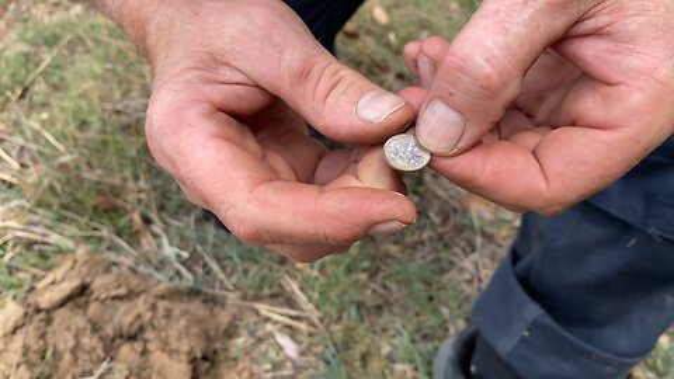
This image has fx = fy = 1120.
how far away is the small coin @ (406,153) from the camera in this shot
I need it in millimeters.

342 millimeters, roughly.

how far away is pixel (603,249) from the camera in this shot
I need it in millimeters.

421 millimeters, roughly.

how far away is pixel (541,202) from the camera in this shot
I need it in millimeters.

349 millimeters, roughly.

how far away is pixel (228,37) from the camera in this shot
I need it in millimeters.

373 millimeters, roughly.

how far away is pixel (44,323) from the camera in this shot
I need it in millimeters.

448 millimeters, roughly.

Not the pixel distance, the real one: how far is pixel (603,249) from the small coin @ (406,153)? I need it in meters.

Straight line: 0.116 meters.

